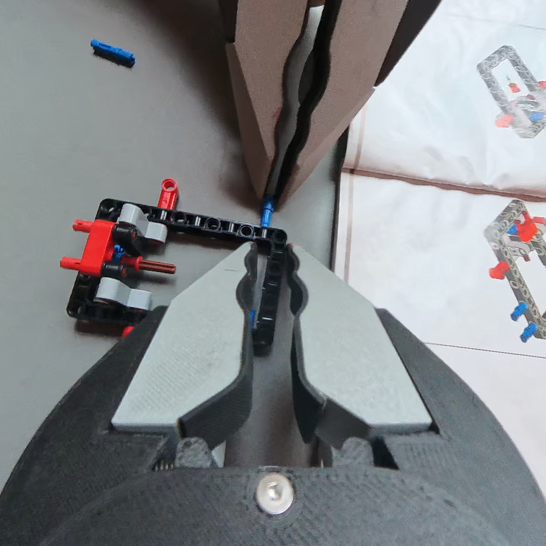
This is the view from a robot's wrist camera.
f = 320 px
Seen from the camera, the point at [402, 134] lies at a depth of 0.17 metres.
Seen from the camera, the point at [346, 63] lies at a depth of 0.12 metres.
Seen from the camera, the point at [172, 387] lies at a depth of 0.07 metres.
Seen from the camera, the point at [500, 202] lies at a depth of 0.17 metres.
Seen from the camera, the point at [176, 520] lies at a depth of 0.05 metres.
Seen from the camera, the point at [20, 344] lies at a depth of 0.14 metres.
